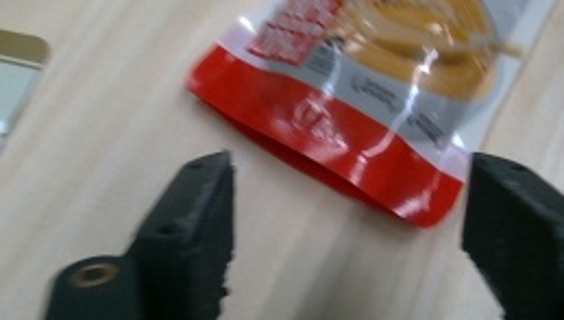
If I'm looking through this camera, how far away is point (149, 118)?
about 6.3 inches

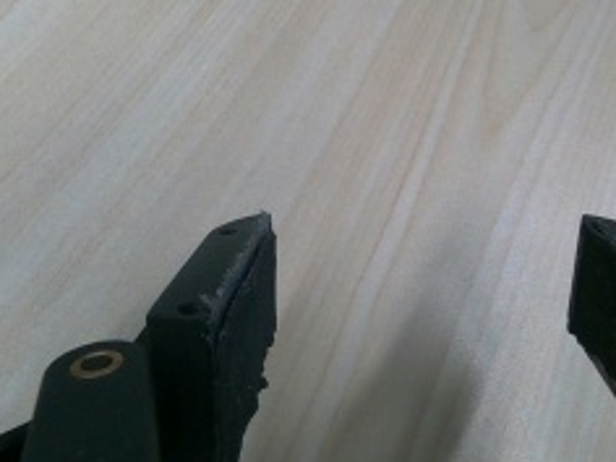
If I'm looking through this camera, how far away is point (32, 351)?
about 4.7 inches

